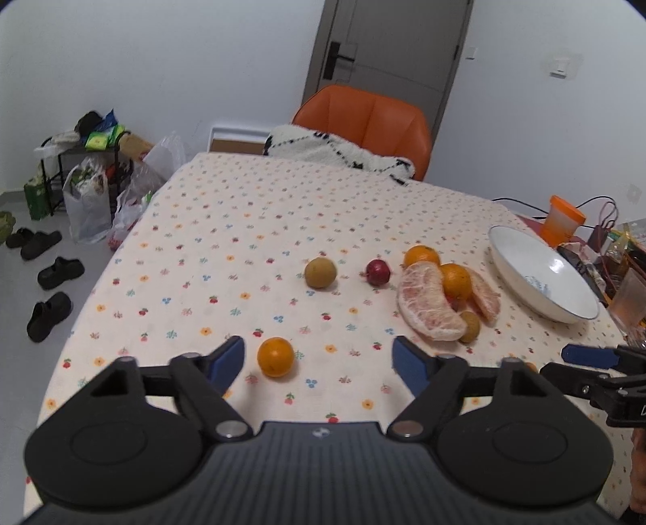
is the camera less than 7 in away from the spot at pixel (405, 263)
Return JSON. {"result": false}
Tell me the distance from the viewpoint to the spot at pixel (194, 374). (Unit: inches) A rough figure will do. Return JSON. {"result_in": 3}
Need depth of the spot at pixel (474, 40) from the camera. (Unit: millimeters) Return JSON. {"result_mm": 1240}
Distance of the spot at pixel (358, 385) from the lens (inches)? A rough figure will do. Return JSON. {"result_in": 7}
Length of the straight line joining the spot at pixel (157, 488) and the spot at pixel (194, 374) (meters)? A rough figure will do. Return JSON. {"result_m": 0.05}
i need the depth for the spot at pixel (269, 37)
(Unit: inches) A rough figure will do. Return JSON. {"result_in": 49}
